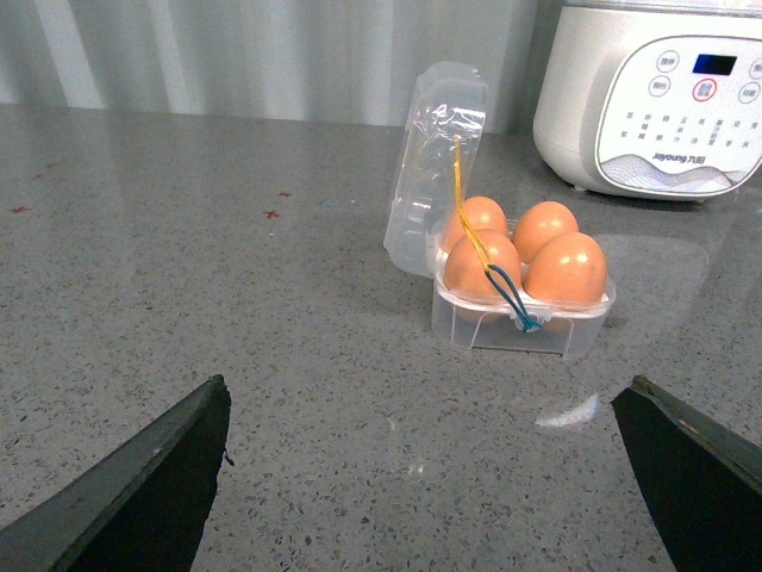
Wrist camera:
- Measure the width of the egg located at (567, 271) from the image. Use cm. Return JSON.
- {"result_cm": 4.1}
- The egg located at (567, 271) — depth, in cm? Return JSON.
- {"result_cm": 24.9}
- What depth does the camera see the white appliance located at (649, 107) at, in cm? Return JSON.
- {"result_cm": 41.3}
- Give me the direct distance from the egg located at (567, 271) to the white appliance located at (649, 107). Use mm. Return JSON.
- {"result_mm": 262}
